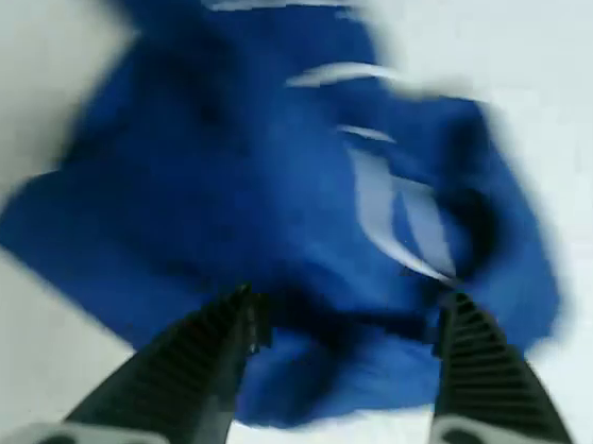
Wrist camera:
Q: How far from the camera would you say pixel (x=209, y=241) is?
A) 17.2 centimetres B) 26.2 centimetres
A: A
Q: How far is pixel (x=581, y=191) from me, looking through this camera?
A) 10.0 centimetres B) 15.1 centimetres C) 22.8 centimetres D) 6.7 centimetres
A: C
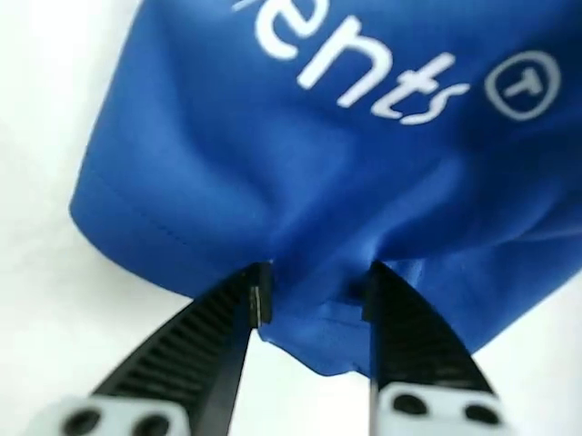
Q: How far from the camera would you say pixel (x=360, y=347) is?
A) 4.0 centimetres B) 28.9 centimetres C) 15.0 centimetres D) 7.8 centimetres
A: C
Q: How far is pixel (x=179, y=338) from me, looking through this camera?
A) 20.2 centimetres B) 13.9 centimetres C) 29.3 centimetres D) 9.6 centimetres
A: D
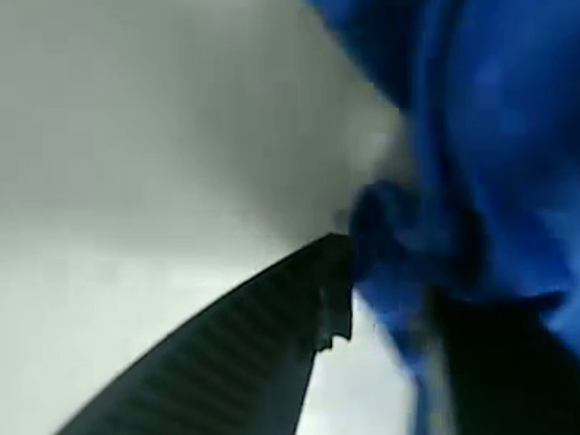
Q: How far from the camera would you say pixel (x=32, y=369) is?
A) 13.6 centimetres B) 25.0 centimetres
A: A
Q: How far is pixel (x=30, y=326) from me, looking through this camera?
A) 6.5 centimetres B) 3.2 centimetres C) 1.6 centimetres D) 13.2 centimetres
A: D
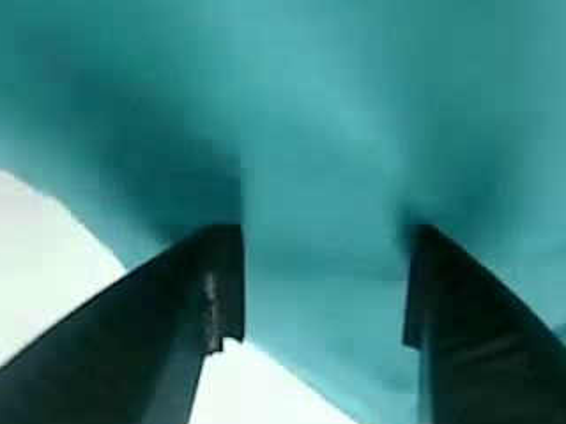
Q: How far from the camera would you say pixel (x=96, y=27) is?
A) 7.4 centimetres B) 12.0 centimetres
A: B
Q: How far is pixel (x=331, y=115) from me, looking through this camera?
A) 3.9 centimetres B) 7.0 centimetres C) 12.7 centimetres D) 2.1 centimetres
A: C
